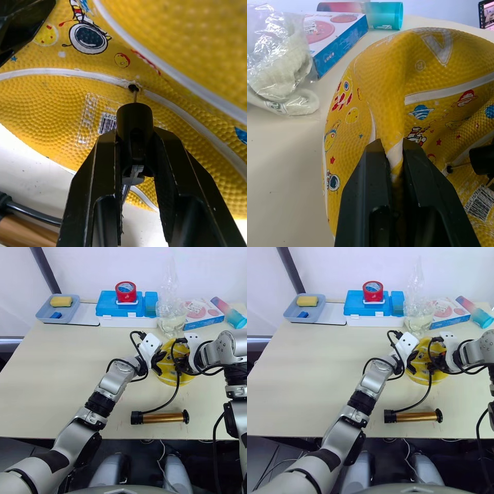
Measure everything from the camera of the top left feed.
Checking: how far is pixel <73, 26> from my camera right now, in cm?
approx. 8.6 centimeters
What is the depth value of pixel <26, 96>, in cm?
approx. 11.2 centimeters
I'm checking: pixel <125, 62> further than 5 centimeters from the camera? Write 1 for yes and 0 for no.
1
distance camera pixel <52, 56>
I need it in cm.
approx. 10.0 centimeters
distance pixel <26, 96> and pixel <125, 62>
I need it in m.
approx. 0.059 meters
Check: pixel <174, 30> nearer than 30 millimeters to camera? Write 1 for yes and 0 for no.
0
